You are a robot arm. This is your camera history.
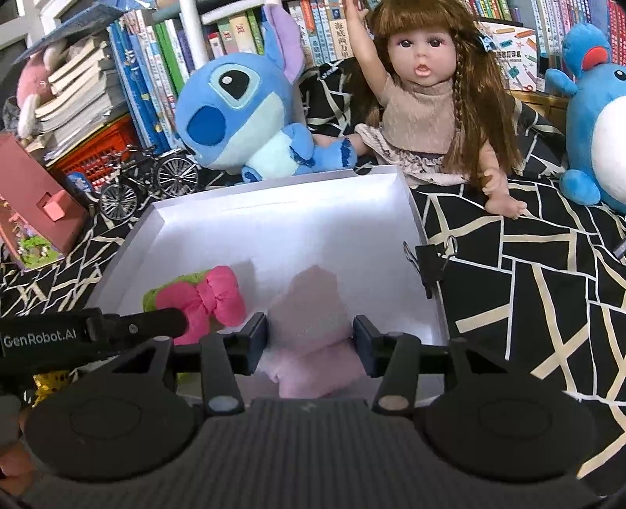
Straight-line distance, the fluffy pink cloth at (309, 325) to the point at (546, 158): 36.5 cm.
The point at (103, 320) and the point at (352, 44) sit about 29.9 cm from each other.
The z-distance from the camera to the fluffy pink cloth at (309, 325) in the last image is 12.7 cm.
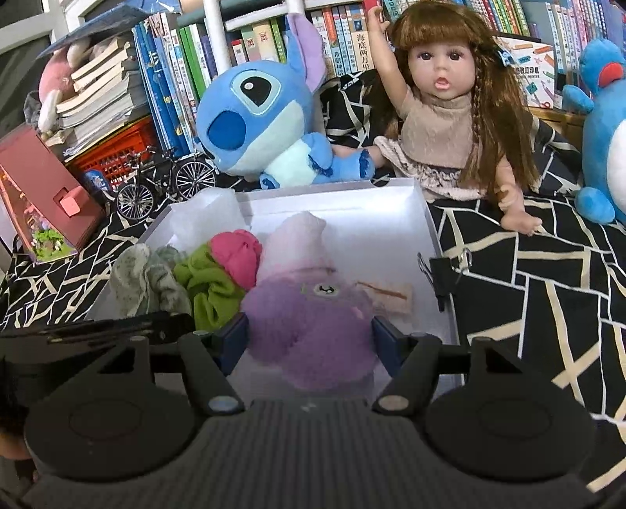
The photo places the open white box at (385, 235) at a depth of 26.1 cm.
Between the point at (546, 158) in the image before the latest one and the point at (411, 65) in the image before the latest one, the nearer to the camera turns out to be the point at (411, 65) in the image before the latest one.
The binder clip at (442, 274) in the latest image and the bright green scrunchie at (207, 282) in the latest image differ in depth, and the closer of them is the binder clip.
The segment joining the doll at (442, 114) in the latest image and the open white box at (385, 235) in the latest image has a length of 13.9 cm.
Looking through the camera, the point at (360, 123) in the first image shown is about 34.5 cm away.
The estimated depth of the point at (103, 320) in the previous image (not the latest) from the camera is 10.0 cm.
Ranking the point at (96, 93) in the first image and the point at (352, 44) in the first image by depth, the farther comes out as the point at (96, 93) in the first image.
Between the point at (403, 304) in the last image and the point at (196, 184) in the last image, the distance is 33.8 cm.
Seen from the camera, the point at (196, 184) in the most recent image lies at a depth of 40.1 cm.
